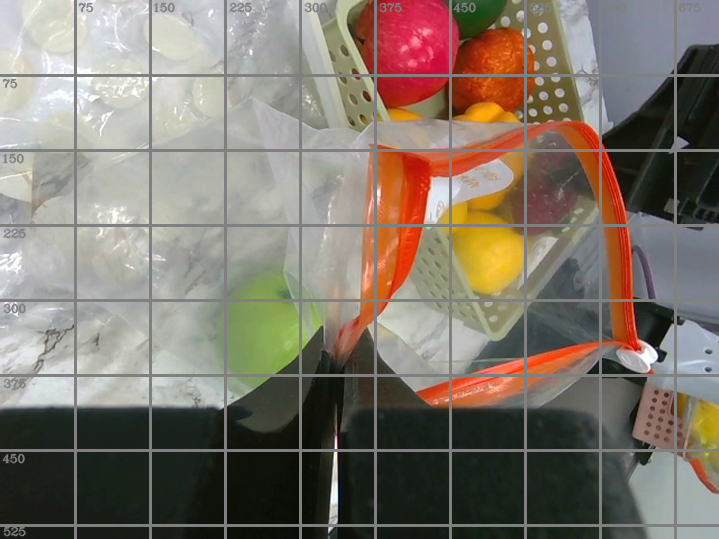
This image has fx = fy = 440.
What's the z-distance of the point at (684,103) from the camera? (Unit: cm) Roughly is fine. 26
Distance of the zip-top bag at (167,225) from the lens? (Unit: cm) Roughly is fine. 29
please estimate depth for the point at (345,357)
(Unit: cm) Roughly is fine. 11
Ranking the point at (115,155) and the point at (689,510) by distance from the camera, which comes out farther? point at (689,510)
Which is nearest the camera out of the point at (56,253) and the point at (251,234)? point at (56,253)
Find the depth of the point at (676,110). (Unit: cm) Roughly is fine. 26
